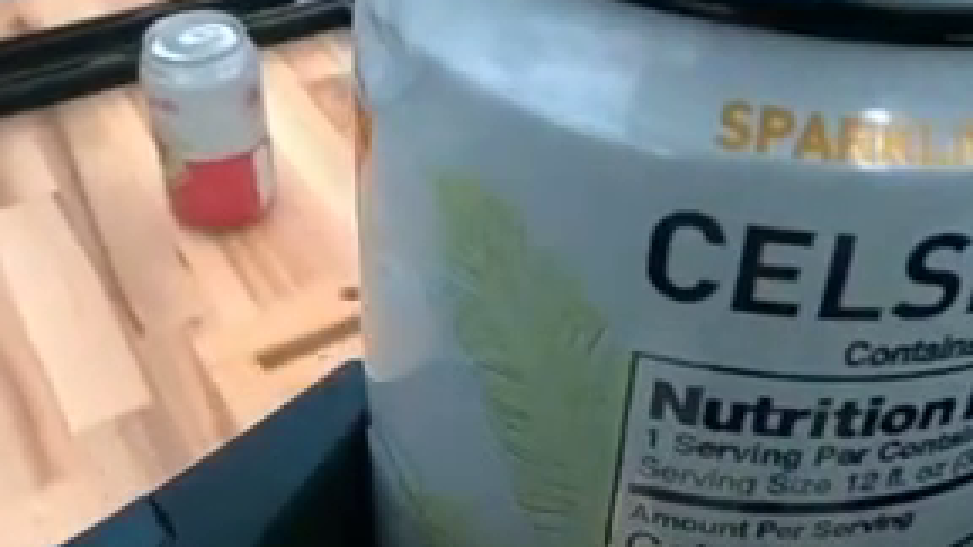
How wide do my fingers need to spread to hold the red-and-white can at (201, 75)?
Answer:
It measures about 61 mm.
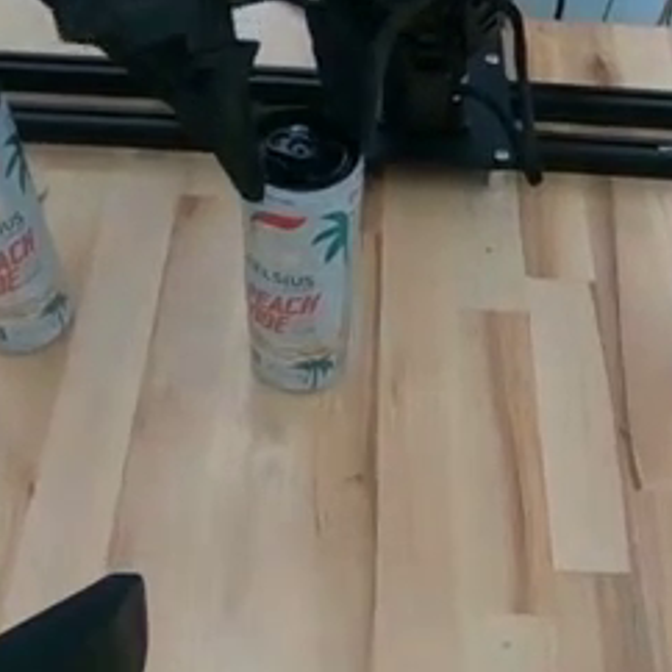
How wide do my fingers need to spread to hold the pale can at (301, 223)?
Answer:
It measures about 54 mm.
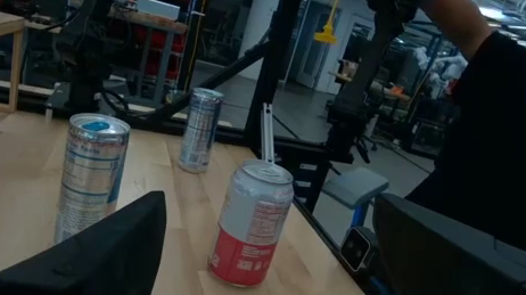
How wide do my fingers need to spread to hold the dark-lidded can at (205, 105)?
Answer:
It measures about 49 mm.
